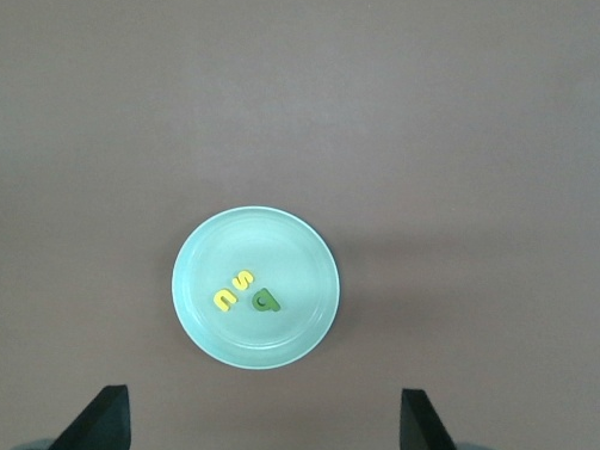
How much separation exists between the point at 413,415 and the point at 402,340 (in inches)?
18.20

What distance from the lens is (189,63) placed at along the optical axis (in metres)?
0.540

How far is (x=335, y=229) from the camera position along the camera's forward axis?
559 millimetres

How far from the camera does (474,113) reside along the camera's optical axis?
21.18 inches

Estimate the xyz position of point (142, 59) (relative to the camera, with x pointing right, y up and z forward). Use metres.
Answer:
(-0.184, 0.194, 0.541)

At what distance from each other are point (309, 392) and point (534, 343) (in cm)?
28.8

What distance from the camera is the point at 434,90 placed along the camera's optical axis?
1.760 feet

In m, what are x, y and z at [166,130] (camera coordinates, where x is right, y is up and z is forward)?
(-0.159, 0.112, 0.550)

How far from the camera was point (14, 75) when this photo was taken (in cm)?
54.7

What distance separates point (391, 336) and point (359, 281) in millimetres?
81

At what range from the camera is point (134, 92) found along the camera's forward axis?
0.546 meters

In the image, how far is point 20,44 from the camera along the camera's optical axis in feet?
1.780

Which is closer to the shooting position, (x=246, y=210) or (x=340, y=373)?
(x=246, y=210)

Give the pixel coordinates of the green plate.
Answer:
(286, 254)

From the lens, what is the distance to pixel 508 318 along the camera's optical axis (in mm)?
564

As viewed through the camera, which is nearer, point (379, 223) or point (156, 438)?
point (379, 223)

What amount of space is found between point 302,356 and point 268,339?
0.159 feet
